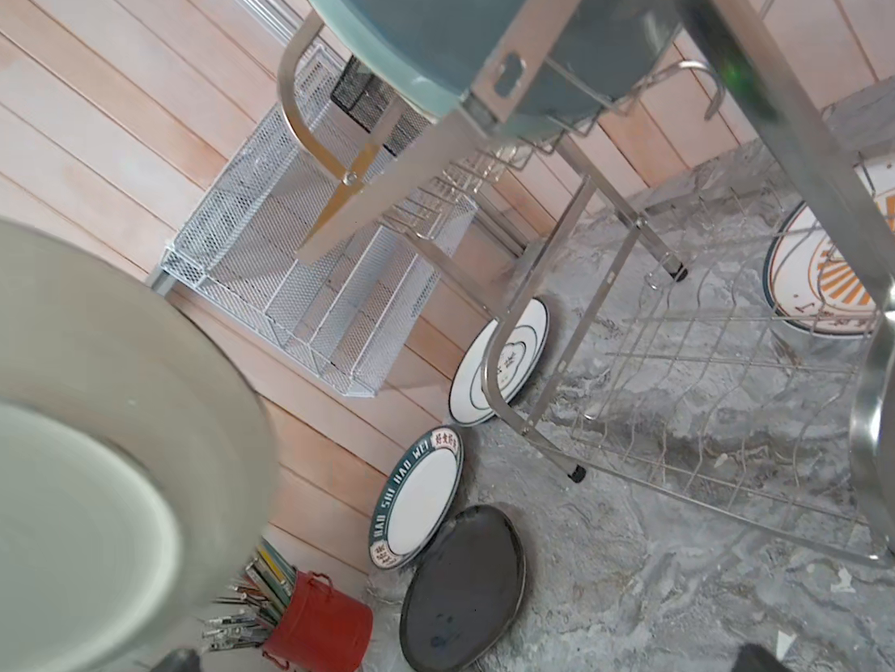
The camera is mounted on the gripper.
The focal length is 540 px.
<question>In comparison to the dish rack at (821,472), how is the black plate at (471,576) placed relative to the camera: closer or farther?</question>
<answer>Farther.</answer>
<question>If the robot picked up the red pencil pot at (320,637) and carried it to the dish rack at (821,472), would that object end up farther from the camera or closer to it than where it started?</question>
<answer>Closer.</answer>
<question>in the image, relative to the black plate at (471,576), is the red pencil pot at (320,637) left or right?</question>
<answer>Left.</answer>
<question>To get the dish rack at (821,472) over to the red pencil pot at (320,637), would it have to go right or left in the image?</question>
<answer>Left.</answer>
